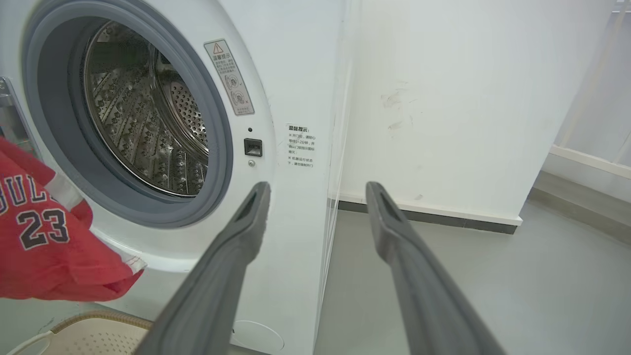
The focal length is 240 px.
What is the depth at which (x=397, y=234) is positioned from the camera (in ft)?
0.270

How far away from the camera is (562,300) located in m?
0.664

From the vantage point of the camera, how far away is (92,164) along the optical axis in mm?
428

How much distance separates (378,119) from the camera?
82.7 centimetres

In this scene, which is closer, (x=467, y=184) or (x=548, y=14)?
(x=548, y=14)

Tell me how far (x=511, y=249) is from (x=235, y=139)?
1013mm

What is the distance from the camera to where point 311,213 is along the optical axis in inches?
12.34

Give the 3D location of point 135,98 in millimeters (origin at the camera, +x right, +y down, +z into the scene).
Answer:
(-481, -203, 647)

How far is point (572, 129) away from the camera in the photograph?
1.121 metres

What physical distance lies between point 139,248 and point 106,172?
0.155 m

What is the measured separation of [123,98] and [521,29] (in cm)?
106.9

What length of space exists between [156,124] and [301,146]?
0.627 m

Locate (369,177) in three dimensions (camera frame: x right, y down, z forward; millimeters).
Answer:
(207, 12, 923)

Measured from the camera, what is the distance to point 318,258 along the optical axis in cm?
34.7

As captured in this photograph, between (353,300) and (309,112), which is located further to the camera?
(353,300)

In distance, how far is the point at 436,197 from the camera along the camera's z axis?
0.907 meters

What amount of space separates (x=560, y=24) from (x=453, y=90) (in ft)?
0.981

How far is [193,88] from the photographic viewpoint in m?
0.282

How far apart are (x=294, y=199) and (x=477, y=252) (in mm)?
822

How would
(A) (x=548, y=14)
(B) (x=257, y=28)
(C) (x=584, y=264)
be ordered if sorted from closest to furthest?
(B) (x=257, y=28)
(A) (x=548, y=14)
(C) (x=584, y=264)

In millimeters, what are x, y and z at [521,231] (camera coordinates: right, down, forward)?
(813, 227, 938)

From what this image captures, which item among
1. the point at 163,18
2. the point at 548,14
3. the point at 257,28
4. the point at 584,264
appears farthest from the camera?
the point at 584,264

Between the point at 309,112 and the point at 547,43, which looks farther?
the point at 547,43
